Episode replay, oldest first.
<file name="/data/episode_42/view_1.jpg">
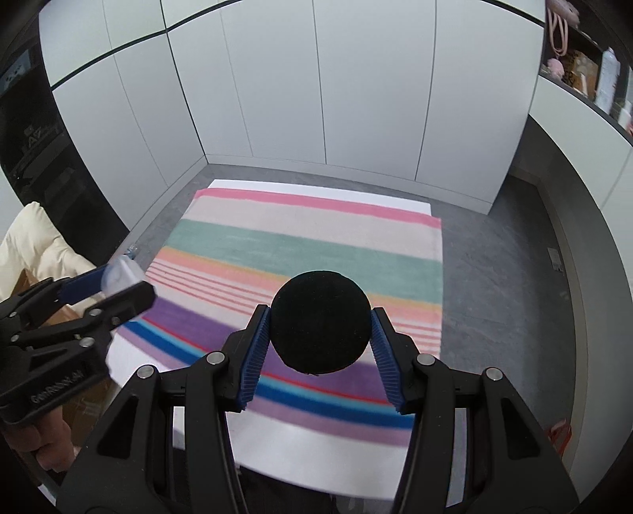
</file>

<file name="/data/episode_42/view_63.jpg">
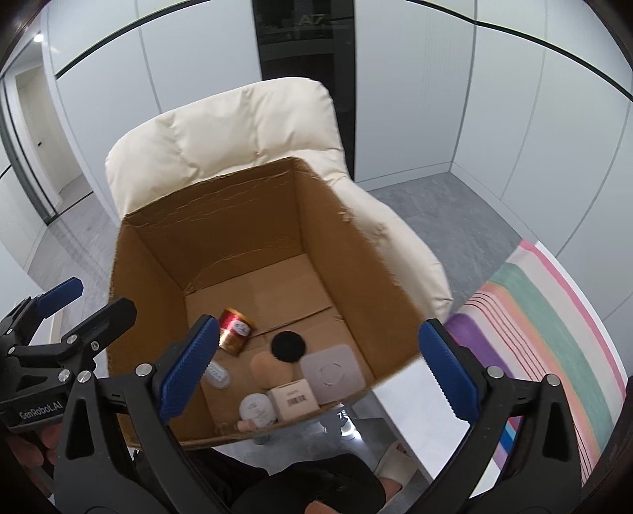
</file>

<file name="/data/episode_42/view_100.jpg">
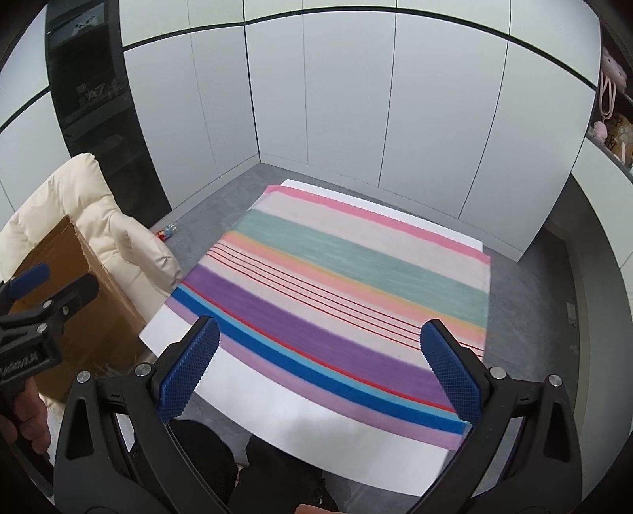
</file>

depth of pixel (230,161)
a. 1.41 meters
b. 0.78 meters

a

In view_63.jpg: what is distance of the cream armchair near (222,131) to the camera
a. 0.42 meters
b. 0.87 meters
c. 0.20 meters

a

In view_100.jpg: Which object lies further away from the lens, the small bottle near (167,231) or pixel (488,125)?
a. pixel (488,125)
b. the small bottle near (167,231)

b

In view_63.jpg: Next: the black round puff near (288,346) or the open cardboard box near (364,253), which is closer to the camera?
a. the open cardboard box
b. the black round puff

a

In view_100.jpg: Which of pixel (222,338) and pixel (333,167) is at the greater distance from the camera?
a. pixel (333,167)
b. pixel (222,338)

a

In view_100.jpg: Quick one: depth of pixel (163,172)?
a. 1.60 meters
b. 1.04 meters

b

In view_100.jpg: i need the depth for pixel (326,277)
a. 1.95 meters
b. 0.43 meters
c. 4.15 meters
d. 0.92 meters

b

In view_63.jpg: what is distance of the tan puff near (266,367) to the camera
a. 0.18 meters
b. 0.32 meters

b

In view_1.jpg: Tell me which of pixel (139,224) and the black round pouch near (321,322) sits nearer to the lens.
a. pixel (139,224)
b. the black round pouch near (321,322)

b

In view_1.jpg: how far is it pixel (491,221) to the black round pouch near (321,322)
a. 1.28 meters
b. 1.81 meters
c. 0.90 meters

a

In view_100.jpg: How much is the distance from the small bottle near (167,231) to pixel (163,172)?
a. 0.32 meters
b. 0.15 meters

a

